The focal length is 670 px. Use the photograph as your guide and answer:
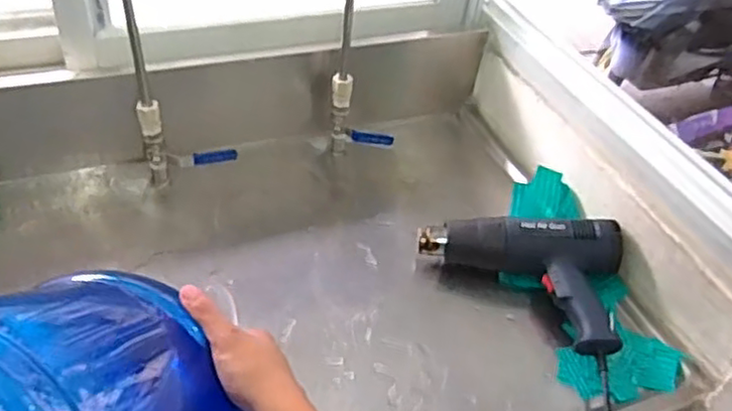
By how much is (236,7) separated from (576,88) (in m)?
1.236

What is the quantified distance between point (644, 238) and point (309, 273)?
0.410m

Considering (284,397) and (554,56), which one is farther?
(554,56)

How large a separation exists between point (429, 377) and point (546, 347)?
153mm

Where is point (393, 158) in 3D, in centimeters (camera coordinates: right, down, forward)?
(4.6, -7.8, 111.9)

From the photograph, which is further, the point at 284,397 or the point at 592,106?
the point at 592,106

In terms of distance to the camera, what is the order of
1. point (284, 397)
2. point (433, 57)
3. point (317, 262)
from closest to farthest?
point (284, 397) < point (317, 262) < point (433, 57)

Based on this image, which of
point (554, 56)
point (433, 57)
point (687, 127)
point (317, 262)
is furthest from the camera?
point (687, 127)

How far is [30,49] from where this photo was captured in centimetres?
87.8

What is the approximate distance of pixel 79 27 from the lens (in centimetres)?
85.7

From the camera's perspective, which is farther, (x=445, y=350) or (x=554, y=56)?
(x=554, y=56)

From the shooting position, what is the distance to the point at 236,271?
0.822 m

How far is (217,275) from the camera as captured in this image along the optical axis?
81.2cm

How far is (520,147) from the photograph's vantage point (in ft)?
3.321

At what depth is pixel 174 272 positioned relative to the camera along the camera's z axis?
0.808 meters

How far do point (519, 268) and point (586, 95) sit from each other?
254 millimetres

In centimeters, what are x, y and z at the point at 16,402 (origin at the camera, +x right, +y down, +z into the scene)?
(-19.8, 11.2, 38.0)

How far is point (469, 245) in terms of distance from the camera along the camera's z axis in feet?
2.747

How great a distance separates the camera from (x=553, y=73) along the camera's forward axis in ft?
3.056

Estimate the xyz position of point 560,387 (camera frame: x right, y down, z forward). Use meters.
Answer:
(0.216, 0.202, 0.746)

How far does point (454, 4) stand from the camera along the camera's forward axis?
103.5 cm

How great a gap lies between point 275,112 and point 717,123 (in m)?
1.418

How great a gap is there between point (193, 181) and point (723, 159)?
1500 mm
